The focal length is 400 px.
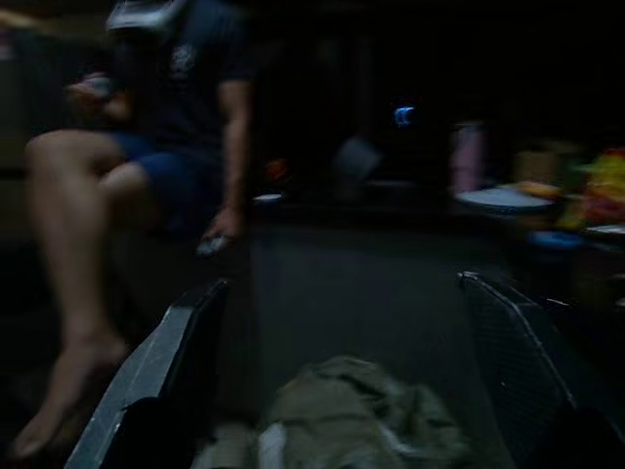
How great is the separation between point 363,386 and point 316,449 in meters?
0.230

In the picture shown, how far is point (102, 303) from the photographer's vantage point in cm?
77.5

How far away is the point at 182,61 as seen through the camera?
0.993 metres

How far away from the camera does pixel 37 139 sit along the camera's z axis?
819 mm

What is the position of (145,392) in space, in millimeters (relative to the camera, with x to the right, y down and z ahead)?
(-28, 28, 67)

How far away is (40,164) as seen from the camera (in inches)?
31.66

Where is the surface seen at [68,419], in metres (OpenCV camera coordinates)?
(-0.396, 0.315, 0.647)

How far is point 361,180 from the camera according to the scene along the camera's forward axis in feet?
3.312

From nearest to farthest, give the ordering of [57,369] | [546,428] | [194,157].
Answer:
[546,428]
[57,369]
[194,157]

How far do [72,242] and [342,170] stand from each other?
0.618 m

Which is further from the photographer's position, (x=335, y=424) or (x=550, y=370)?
(x=335, y=424)

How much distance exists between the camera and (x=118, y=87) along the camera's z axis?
1.057 meters

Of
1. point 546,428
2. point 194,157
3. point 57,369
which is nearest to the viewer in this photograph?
point 546,428

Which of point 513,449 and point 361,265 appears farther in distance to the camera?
point 361,265

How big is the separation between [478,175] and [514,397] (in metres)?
1.190

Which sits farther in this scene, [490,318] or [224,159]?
[224,159]

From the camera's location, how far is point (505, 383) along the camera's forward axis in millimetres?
85

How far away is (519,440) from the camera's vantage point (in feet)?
0.262

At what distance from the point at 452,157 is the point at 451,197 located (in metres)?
0.146

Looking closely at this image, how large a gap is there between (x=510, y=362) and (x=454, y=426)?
0.966 m

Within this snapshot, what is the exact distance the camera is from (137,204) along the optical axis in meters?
0.922

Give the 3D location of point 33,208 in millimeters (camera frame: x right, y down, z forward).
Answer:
(-559, -38, 799)

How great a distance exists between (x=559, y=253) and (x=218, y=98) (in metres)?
0.841
